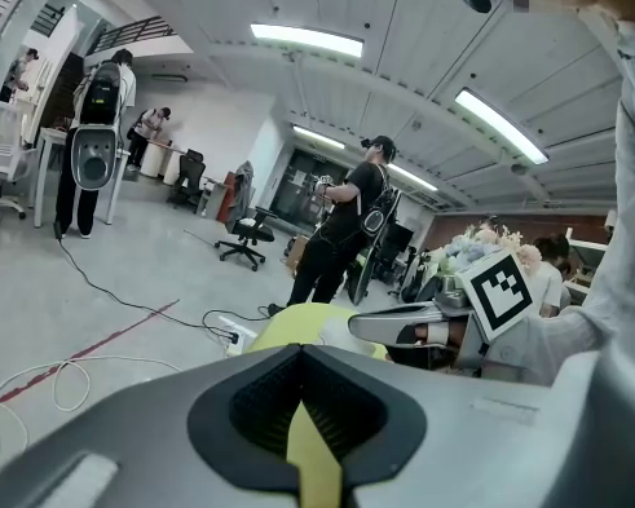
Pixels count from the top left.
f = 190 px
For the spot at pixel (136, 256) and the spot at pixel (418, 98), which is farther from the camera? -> The spot at pixel (418, 98)
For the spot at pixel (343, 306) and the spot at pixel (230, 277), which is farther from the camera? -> The spot at pixel (343, 306)
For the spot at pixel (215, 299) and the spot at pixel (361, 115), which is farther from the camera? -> The spot at pixel (361, 115)
